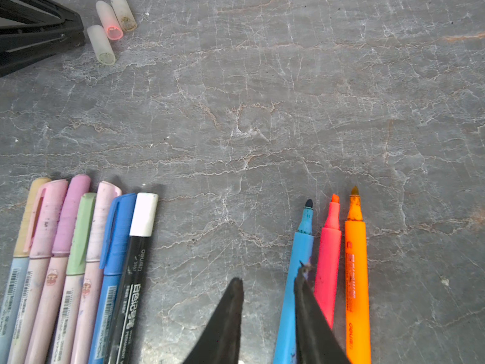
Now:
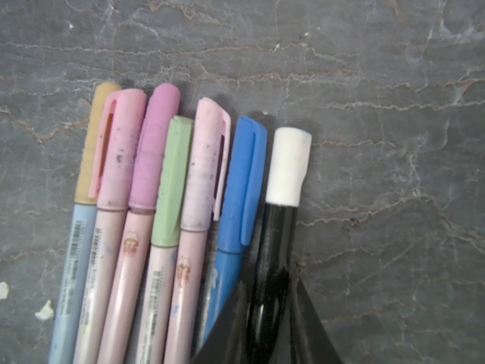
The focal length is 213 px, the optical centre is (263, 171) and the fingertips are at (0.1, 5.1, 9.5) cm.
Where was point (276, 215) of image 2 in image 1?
[134, 242]
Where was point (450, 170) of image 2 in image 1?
[243, 204]
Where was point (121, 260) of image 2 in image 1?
[45, 289]
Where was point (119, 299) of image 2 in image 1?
[43, 314]
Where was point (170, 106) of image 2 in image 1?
[82, 188]
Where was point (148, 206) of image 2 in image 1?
[65, 251]
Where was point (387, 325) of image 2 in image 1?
[212, 297]
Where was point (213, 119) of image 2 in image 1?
[107, 193]
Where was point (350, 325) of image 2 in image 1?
[192, 302]
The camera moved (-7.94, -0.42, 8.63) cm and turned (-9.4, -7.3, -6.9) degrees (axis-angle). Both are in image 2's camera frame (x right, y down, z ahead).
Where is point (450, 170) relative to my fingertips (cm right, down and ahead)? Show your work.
In image 1: (243, 204)
Lens distortion: small
With the camera's turn undone = (243, 204) rotated by (9.4, 7.3, 6.9) degrees = (269, 168)
Disparity in x = 269 − 450 = -181 px
Pixels from centre = 269 − 263 = 6 px
Depth = (focal length × move right − pixels from centre × move ahead) ÷ disparity = (213 × (-7.94) − 6 × 8.63) ÷ (-181) = (-1691.22 − 51.78) ÷ (-181) = -1743 ÷ (-181) = 9.6 cm
Right of the camera = (x − centre x) × depth ÷ focal length = (450 − 263) × 9.6 ÷ 213 = 8.4 cm
Down from the camera = (y − centre y) × depth ÷ focal length = (170 − 171) × 9.6 ÷ 213 = 0.0 cm
From the fingertips = (right, down, depth) − fingertips = (8.4, 0.0, 9.6) − (0.1, 5.1, 9.5) = (8.3, -5.1, 0.1) cm
Between the fingers? no
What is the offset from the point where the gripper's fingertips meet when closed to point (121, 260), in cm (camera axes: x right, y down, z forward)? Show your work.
In image 1: (45, 289)
Lens distortion: small, but non-square pixels can throw off triangulation
Depth by eye ≈ 9.9 cm
Right of the camera ≈ -6.7 cm
Down from the camera ≈ 3.9 cm
From the fingertips = (right, down, depth) − fingertips = (-6.7, 3.9, 9.9) − (0.1, 5.1, 9.5) = (-6.8, -1.2, 0.4) cm
Between the fingers? no
